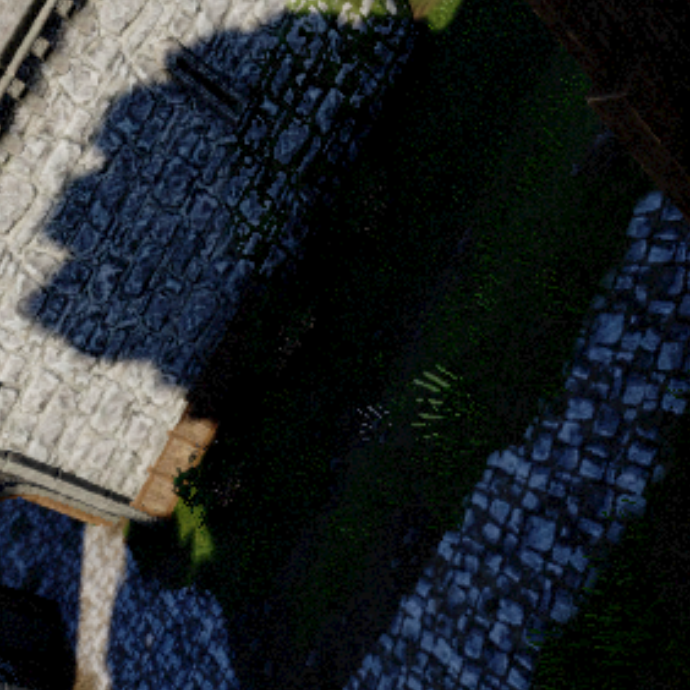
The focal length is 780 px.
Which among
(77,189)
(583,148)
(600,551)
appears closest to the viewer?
(600,551)

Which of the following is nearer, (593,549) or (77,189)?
(593,549)

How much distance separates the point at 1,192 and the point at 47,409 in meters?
4.83

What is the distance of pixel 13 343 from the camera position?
16.7m

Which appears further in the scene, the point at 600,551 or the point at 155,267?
the point at 155,267

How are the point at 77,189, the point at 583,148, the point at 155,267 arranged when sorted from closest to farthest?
the point at 583,148
the point at 77,189
the point at 155,267

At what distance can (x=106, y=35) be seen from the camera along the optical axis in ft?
55.4

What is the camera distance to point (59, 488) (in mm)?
17487

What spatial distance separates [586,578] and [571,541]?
0.50m

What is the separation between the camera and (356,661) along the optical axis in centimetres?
1236

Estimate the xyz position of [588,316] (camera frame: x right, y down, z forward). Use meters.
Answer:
(3.26, -0.35, 10.78)

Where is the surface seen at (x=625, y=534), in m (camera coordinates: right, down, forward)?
(3.28, 2.25, 9.34)

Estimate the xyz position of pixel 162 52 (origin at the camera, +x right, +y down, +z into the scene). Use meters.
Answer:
(-4.11, -6.50, 17.53)

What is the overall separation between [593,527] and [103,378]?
39.4 ft

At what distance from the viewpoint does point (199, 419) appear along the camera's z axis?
19306mm

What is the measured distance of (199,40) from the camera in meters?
18.1

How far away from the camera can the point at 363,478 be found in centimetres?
1405

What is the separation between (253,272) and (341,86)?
5.34 meters

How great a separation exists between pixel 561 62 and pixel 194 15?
818 cm

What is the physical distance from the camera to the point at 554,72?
16.0 m

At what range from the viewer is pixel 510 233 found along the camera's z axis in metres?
13.3

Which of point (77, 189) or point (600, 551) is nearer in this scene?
point (600, 551)

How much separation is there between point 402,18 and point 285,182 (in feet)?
18.8
